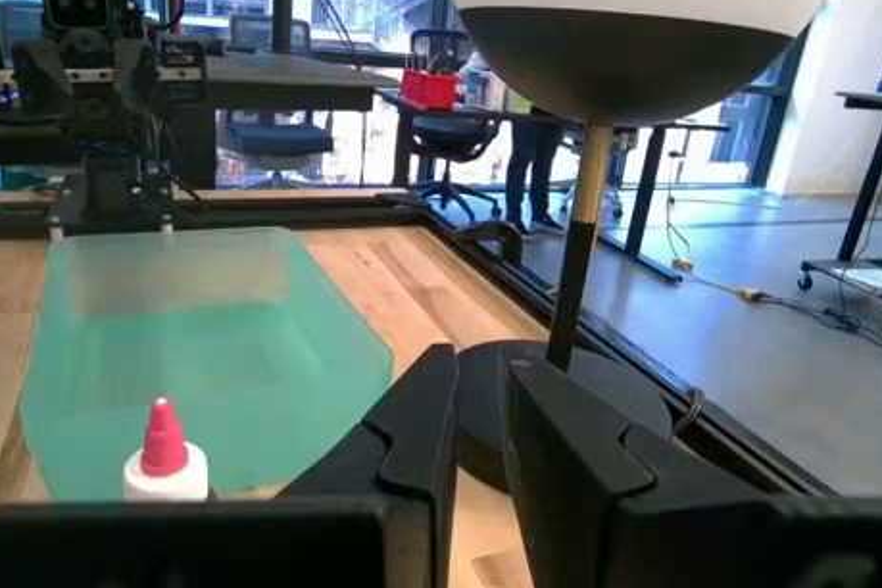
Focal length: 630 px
Query: Horizontal alignment with the globe lamp near (x=644, y=8) requires moving which way, left or right?
Result: Right
Query: Looking through the wrist camera, do I go up or down to face the globe lamp near (x=644, y=8) head-on?
Result: Up
Query: How far should the end effector advance along its axis to be level with the globe lamp near (x=644, y=8)? No need to be exact.
Result: About 18 centimetres
